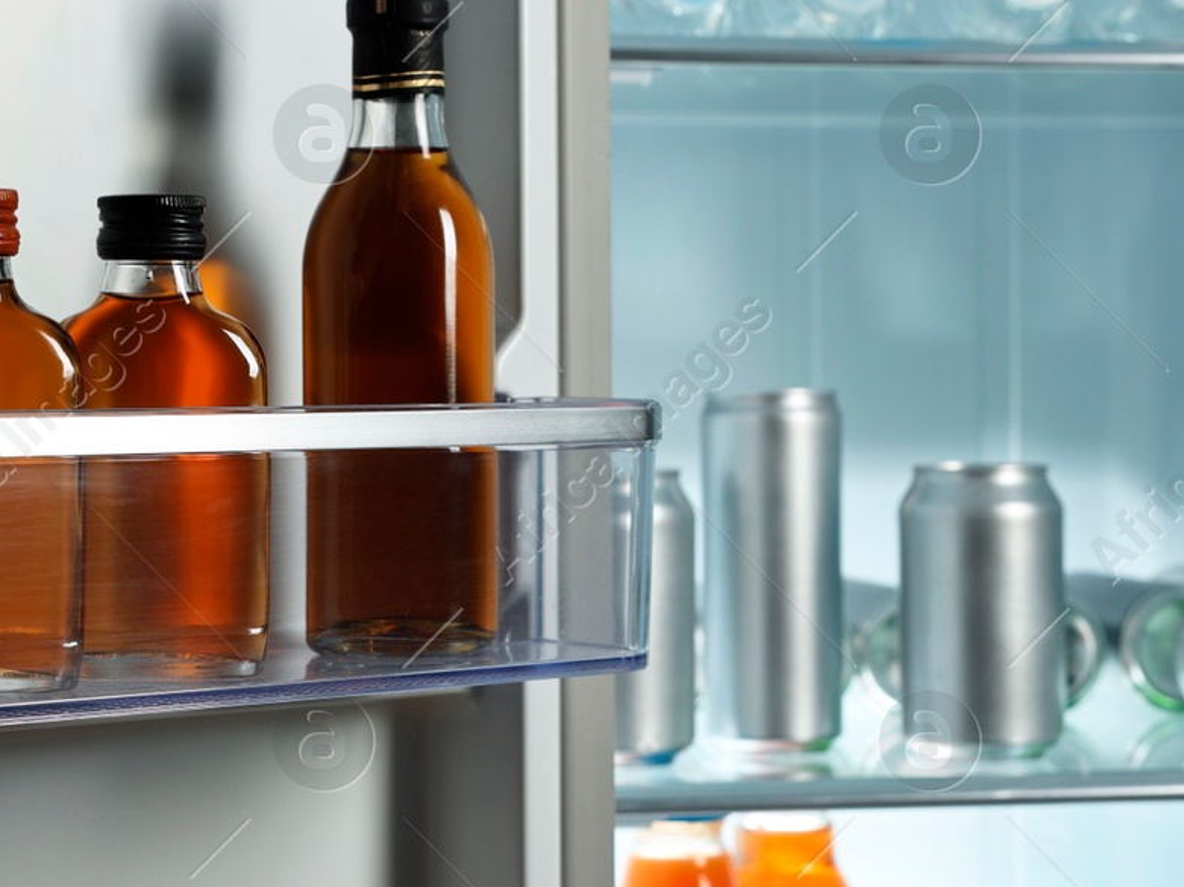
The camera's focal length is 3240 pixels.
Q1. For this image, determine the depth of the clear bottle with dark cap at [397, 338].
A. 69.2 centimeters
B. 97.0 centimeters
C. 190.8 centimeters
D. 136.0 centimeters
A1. B.

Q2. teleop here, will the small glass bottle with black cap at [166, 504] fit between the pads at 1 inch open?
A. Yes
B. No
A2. B.

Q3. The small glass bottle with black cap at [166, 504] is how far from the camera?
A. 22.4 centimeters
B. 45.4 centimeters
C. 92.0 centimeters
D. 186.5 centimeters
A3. C.

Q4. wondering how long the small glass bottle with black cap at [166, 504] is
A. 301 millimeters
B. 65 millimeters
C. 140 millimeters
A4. C.

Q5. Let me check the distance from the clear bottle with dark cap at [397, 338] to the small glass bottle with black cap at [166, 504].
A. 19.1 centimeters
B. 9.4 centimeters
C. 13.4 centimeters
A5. B.

